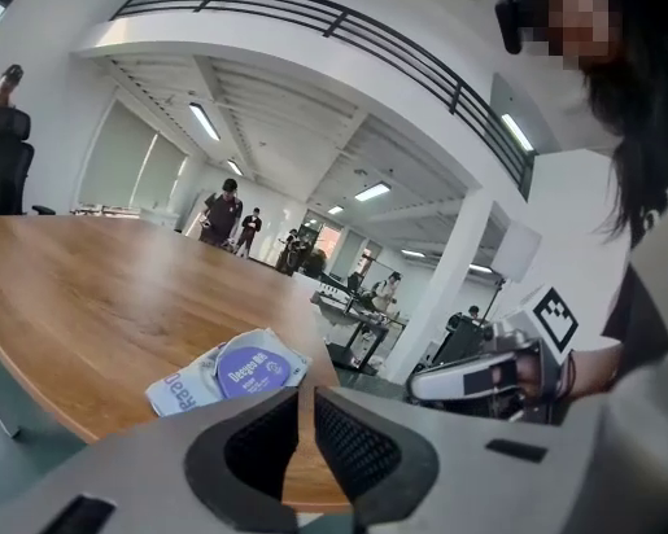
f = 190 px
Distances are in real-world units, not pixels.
Length of the straight line joining the spot at (x=346, y=119) and the spot at (x=156, y=145)?
4.30 m.
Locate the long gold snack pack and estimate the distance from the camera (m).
I can't spot any long gold snack pack.
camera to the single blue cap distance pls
I don't see a single blue cap.
So how far away from us is the pack in this picture?
0.18 m.
Distance of the spot at (x=389, y=371) from the lens?
2.01 m.
